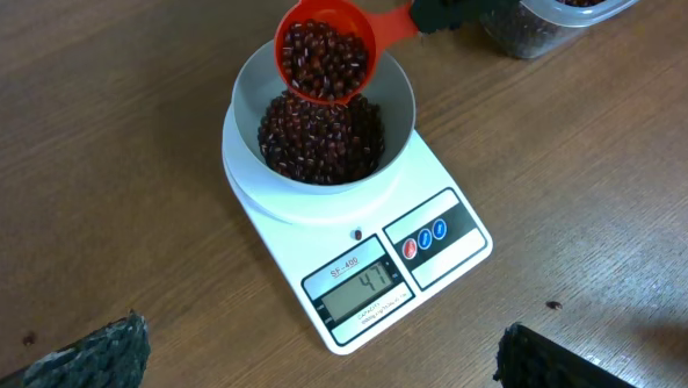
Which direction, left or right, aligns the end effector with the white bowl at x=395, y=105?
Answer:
right
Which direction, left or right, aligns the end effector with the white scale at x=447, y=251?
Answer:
right
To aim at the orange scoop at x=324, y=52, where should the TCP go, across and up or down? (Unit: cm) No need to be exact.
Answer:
left: 0 / up: 6
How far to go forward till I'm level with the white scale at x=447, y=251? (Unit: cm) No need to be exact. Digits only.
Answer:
18
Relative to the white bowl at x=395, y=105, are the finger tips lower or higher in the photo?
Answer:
lower
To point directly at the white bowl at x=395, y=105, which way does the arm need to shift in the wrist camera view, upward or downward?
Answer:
up
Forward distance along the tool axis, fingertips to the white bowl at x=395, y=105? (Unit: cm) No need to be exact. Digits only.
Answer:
20
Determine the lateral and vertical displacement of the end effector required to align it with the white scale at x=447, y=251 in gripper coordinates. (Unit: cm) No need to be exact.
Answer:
right: 9 / down: 8
